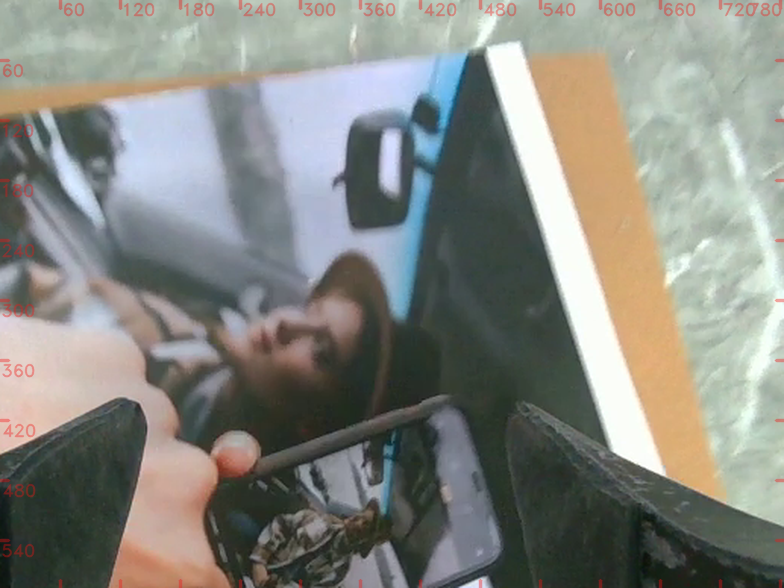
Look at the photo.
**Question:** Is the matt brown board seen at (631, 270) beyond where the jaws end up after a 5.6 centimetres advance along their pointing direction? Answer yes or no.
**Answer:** yes

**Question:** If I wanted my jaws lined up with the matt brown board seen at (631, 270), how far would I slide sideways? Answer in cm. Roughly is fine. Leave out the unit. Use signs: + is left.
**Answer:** -13

